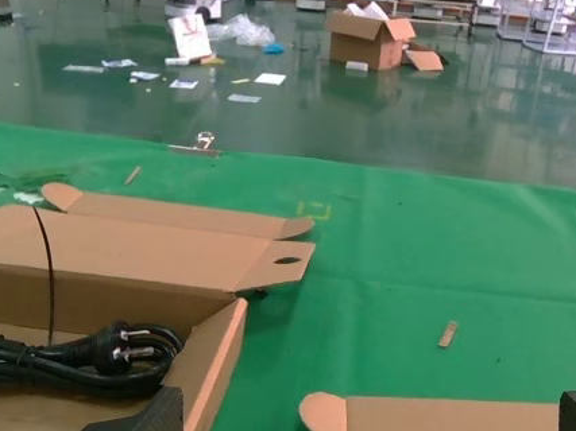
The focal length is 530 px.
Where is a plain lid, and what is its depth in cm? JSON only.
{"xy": [74, 201], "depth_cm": 58.9}
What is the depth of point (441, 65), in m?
4.48
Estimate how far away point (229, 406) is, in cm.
36.1
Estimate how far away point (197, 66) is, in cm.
397.4
